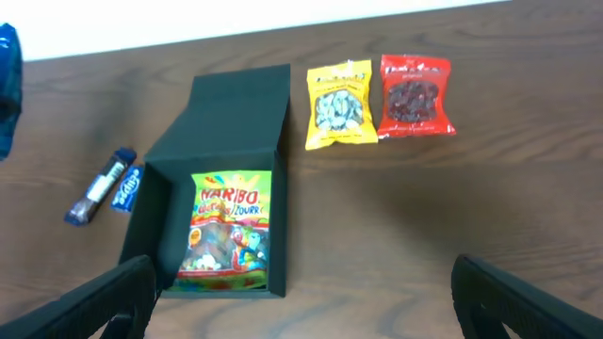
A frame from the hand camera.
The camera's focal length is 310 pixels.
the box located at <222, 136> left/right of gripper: left
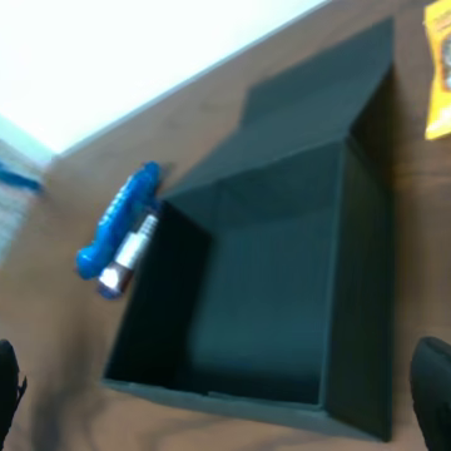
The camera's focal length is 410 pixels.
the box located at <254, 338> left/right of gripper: right
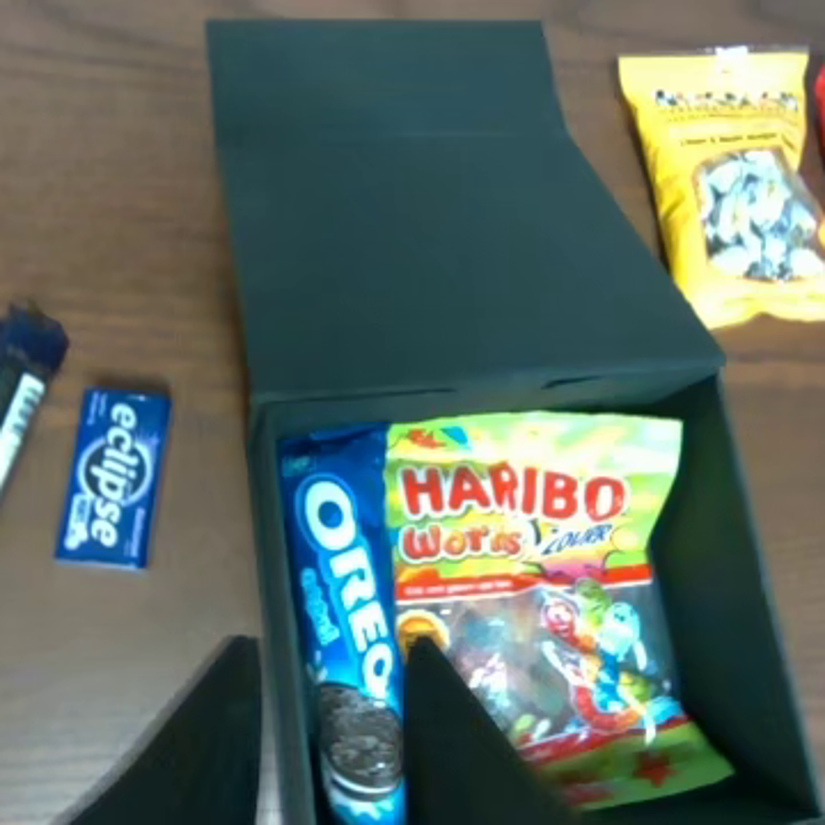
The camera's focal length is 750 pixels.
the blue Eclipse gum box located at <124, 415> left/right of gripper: left
